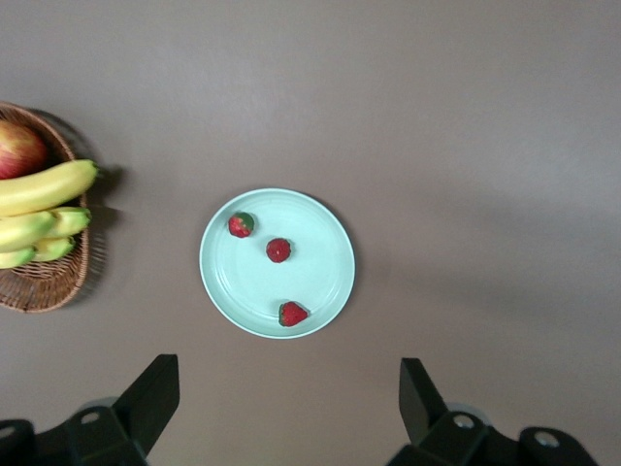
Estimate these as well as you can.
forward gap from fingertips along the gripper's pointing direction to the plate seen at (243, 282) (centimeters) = 34.3
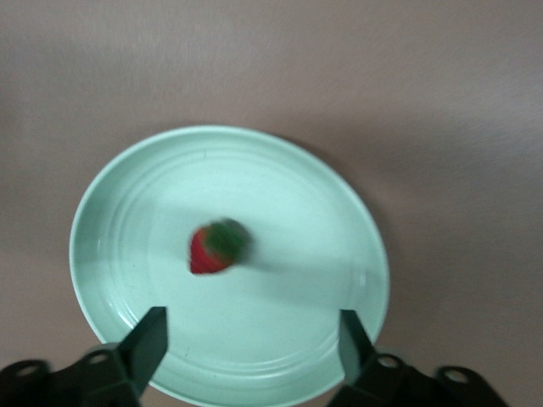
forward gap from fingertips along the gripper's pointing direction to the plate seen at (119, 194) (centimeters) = 4.6
